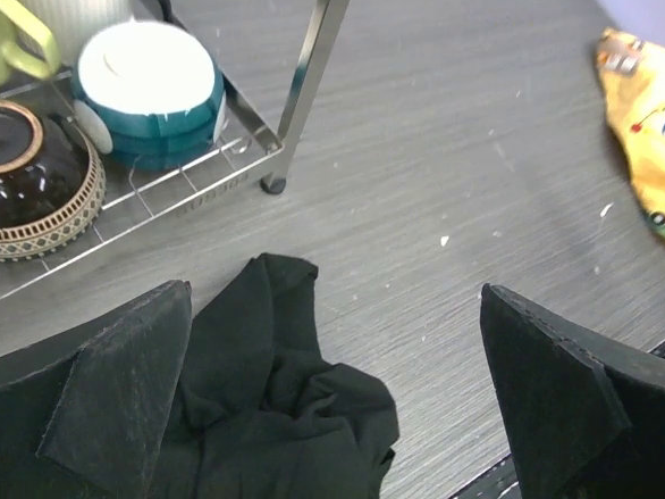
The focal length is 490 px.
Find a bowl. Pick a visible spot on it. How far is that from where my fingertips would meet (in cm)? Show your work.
Where the fingertips would meet: pixel (334, 288), depth ~ 14.9 cm
Bowl: pixel (7, 175), depth ~ 28.3 cm
Forward = object depth - fingertip depth = 28.3 - 14.9 = 13.4 cm
Right of the fingertips ~ -19.3 cm
Down from the fingertips ~ -4.9 cm
Straight-line distance = sqrt(forward**2 + right**2 + down**2) = sqrt(13.4**2 + (-19.3)**2 + (-4.9)**2) = 24.0 cm
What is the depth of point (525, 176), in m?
0.563
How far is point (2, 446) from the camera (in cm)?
6.6
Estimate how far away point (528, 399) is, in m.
0.109
